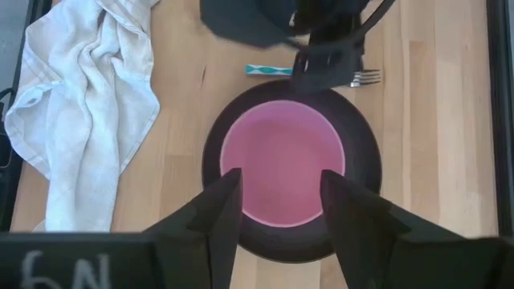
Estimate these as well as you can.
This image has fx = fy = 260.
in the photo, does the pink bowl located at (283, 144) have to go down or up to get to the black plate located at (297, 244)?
down
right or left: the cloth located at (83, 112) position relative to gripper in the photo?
left
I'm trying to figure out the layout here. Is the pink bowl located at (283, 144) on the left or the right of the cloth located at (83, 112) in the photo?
right
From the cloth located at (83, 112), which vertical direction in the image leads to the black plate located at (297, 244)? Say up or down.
down
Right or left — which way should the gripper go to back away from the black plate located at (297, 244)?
left
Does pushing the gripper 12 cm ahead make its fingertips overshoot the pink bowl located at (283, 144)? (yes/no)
no
